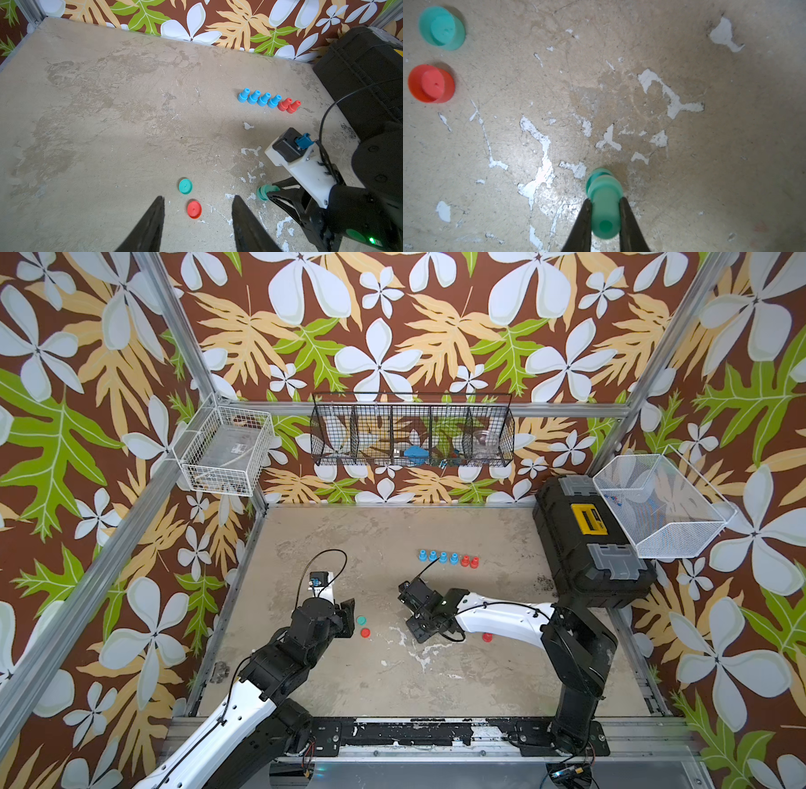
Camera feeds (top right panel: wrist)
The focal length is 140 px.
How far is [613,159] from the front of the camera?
0.122 meters

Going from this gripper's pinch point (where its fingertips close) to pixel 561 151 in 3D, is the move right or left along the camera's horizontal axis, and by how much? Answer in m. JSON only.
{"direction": "left", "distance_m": 0.036}

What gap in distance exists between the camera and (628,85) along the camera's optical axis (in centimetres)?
11.8

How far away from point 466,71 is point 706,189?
223 millimetres

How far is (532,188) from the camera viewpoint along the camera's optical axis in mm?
121

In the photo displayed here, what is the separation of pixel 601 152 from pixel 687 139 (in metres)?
0.076

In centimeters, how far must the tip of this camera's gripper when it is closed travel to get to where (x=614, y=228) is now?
1.9

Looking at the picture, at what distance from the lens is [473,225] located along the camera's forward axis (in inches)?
4.76

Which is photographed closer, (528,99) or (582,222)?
(582,222)

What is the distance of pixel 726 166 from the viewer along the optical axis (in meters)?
0.127

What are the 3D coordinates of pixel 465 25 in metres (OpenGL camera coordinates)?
(-0.107, 0.072, -0.109)

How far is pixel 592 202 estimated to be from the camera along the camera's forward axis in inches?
3.57

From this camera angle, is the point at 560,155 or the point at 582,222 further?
the point at 560,155

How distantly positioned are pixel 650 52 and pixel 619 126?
2.46 inches

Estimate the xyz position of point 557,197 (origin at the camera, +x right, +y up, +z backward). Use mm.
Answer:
(-40, -58, -122)

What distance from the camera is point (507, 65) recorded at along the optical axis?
0.113 m

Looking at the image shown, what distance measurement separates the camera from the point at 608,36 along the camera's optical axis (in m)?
0.115

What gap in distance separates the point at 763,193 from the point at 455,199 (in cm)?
27.2

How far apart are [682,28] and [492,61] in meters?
0.156

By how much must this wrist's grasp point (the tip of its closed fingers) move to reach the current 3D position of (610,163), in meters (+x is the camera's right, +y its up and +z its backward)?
(0.006, 0.020, -0.027)

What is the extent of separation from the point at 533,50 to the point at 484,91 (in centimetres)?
5.0

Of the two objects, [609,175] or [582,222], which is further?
[609,175]

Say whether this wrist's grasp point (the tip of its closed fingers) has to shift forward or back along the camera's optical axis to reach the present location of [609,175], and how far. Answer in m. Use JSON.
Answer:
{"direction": "forward", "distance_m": 0.023}

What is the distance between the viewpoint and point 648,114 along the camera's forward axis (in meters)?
0.121

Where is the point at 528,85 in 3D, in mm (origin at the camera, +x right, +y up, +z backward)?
(-61, 30, -115)
